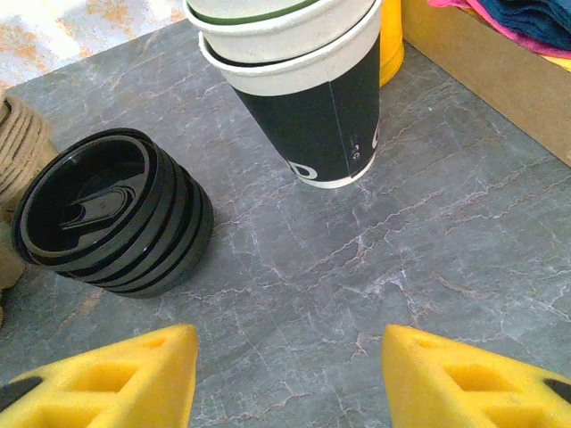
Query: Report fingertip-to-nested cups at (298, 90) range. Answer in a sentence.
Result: Distance is 4.1 inches.
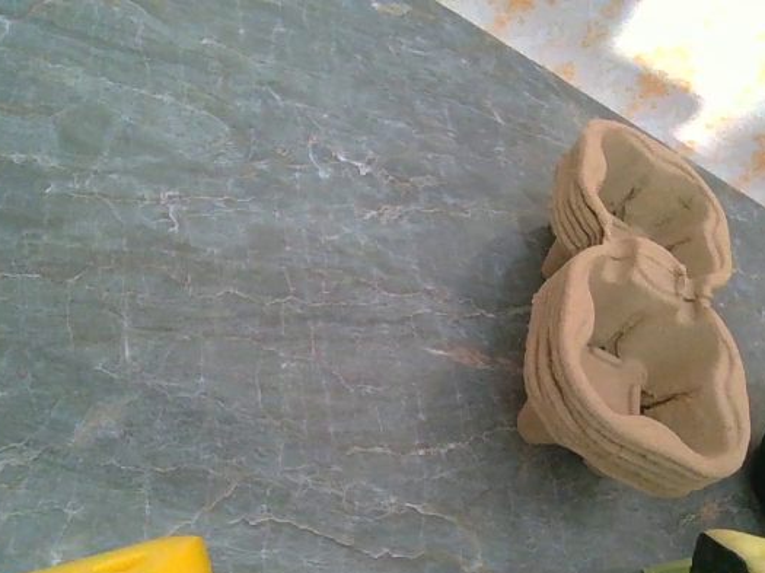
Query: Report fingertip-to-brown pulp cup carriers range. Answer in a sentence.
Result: Distance is 9.1 inches.
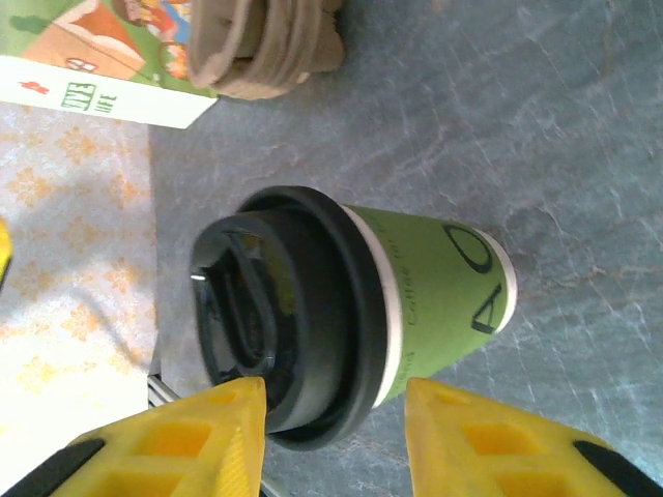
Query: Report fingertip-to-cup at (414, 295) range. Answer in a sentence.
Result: Distance is 1.9 inches.
